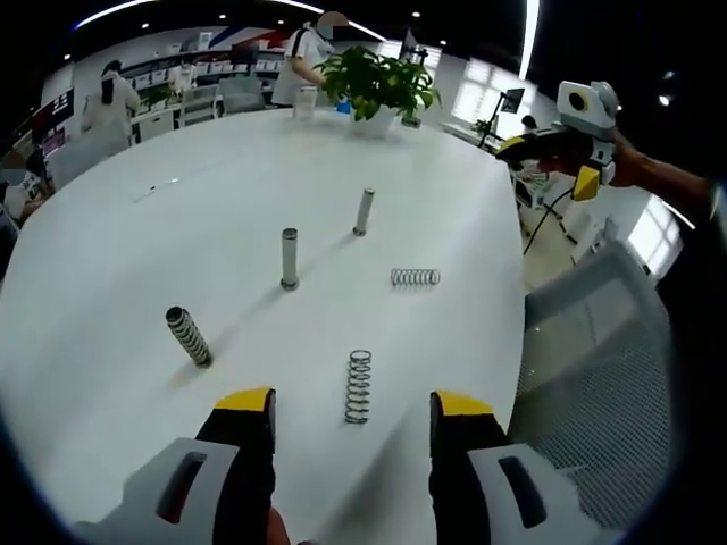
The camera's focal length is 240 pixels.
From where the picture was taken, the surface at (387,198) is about 37 cm away.
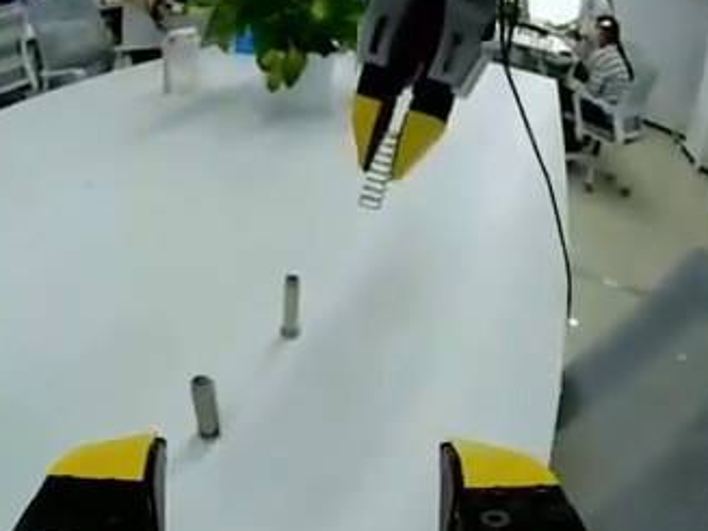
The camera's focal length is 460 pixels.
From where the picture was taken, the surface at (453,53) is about 25 cm away.
